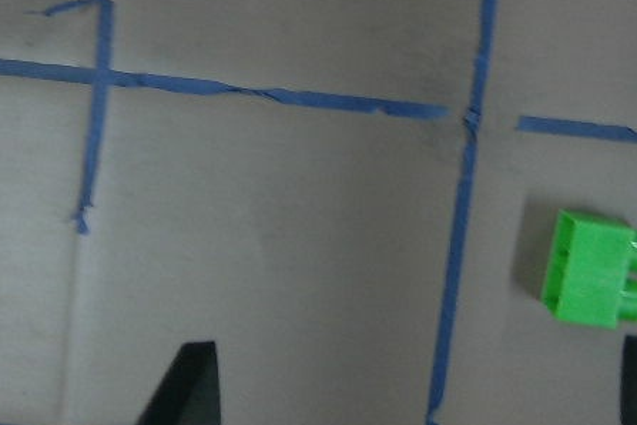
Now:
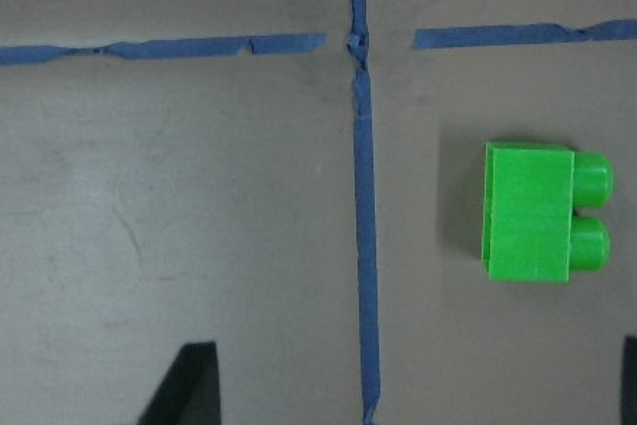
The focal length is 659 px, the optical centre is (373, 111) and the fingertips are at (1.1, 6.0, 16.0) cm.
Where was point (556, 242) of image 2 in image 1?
[609, 296]
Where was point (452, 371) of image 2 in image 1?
[504, 387]
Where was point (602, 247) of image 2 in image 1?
out of view
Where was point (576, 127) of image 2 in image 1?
[631, 208]
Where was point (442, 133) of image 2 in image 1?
[527, 198]
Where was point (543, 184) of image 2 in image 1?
[607, 251]
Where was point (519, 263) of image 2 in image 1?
[580, 309]
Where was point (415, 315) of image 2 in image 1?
[481, 340]
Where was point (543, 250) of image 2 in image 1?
[599, 301]
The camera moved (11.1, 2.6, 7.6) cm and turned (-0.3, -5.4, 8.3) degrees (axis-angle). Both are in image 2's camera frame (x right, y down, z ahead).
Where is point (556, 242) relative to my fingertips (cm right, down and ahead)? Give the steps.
In image 1: (609, 296)
Lens distortion: small
With the camera's turn undone = (609, 296) rotated by (0.3, 5.4, -8.3) degrees = (707, 258)
Shift in x = 707 - 556 = 151 px
Pixels from centre = 707 - 373 = 334 px
Depth = (focal length * move right - pixels from centre * move ahead) / shift = (659 * 11.1 - 334 * 7.6) / 151 = (7314.9 - 2538.4) / 151 = 4776.5 / 151 = 31.6 cm
Right of the camera = (x - centre x) * depth / focal length = (556 - 373) * 31.6 / 659 = 8.8 cm
Down from the camera = (y - centre y) * depth / focal length = (242 - 111) * 31.6 / 659 = 6.3 cm
Offset = (right, down, depth) - fingertips = (8.8, 6.3, 31.6) - (1.1, 6.0, 16.0) = (7.7, 0.3, 15.6) cm
Is that point where the fingertips would close? no
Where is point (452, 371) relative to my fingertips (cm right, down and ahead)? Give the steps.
In image 1: (504, 387)
Lens distortion: small
With the camera's turn undone = (504, 387) rotated by (0.3, 5.4, -8.3) degrees = (609, 363)
Shift in x = 609 - 452 = 157 px
Pixels from centre = 609 - 373 = 236 px
Depth = (focal length * move right - pixels from centre * move ahead) / shift = (659 * 11.1 - 236 * 7.6) / 157 = (7314.9 - 1793.6) / 157 = 5521.3 / 157 = 35.2 cm
Right of the camera = (x - centre x) * depth / focal length = (452 - 373) * 35.2 / 659 = 4.2 cm
Down from the camera = (y - centre y) * depth / focal length = (371 - 111) * 35.2 / 659 = 13.9 cm
Offset = (right, down, depth) - fingertips = (4.2, 13.9, 35.2) - (1.1, 6.0, 16.0) = (3.1, 7.9, 19.2) cm
Is that point where the fingertips would close? no
